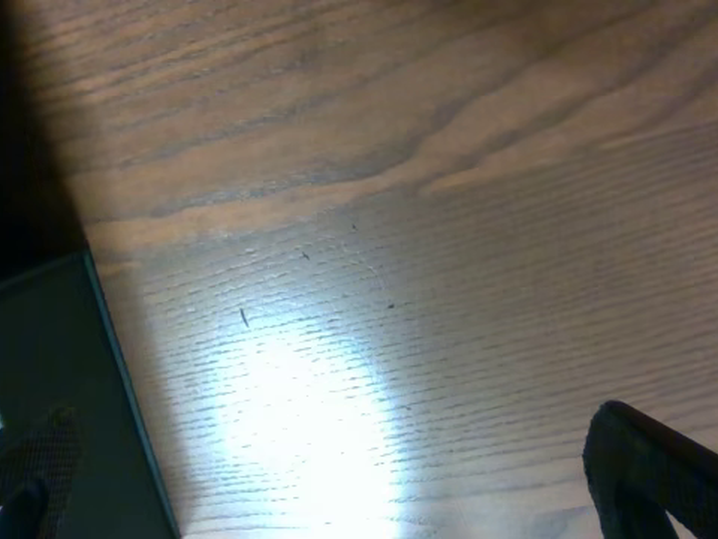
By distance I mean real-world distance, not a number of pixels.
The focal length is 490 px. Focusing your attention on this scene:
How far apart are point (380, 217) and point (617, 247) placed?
10.6 centimetres

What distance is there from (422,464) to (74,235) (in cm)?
21.2

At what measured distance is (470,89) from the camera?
210 millimetres

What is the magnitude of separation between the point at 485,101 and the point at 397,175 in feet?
0.156

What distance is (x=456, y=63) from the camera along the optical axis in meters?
0.207

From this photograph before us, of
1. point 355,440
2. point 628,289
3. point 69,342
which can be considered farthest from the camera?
point 355,440

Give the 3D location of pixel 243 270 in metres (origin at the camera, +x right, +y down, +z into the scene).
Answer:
(-0.056, 0.000, 0.229)

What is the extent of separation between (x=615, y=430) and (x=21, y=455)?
3.78 inches

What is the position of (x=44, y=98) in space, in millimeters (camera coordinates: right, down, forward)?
(-144, -79, 206)

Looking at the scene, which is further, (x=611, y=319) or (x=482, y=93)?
(x=611, y=319)

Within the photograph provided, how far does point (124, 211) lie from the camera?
0.220 meters

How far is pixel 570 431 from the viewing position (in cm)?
25.4

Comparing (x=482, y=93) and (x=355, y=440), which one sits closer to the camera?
(x=482, y=93)

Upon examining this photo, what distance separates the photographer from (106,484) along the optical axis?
21.8cm

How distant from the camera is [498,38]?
20.5cm

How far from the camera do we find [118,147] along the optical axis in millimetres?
213

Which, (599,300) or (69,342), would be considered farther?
(599,300)

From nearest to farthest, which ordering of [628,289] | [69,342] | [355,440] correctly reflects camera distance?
[69,342] < [628,289] < [355,440]

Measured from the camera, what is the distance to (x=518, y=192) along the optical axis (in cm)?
22.2

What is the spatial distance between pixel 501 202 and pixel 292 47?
0.113 metres

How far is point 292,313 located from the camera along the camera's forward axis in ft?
0.772

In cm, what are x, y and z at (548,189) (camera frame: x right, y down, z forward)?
(8.2, -3.5, 22.1)

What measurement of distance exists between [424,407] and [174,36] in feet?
0.687
